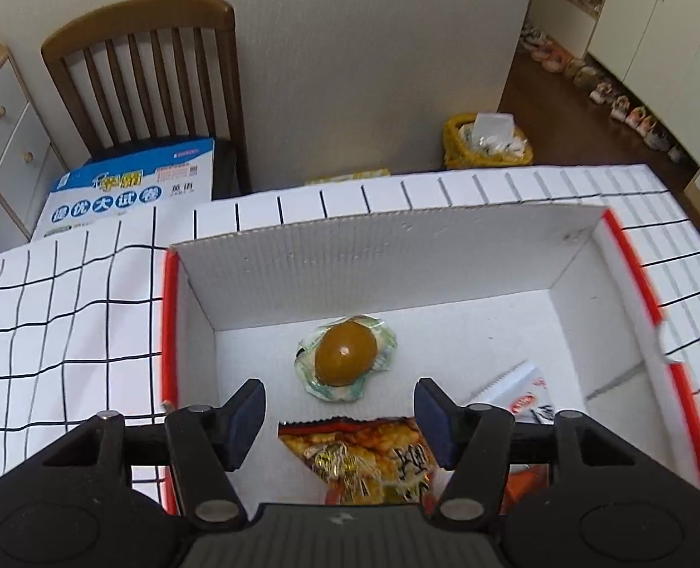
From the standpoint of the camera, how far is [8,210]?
0.59m

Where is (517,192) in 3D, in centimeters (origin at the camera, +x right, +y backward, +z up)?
(16.4, -37.9, 9.0)

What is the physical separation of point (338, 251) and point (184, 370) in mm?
106

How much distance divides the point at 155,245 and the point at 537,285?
0.31 m

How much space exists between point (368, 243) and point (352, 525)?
7.40 inches

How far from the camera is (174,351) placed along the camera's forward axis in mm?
180

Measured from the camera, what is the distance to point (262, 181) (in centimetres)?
116.6

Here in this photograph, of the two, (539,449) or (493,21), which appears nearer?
(539,449)

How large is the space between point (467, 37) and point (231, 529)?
1.15 metres

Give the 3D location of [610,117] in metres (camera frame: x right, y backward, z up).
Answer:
(1.407, -1.795, 0.897)

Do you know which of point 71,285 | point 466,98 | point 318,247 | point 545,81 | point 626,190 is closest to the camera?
point 318,247

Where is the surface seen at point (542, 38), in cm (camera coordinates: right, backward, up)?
(118.6, -203.5, 150.9)

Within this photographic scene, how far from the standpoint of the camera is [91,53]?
2.178ft

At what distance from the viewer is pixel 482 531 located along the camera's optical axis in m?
0.06

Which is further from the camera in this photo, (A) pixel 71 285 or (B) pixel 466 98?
(B) pixel 466 98

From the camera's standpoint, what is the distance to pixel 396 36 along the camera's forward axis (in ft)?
2.90

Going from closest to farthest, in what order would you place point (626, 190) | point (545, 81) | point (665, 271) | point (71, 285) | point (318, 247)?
point (318, 247), point (71, 285), point (665, 271), point (626, 190), point (545, 81)

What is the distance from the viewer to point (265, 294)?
255mm

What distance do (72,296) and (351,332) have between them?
0.23 m

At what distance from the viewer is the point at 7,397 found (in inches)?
9.66

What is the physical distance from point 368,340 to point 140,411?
0.548 feet

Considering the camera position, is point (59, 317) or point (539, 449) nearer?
point (539, 449)

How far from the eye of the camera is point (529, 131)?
1646mm
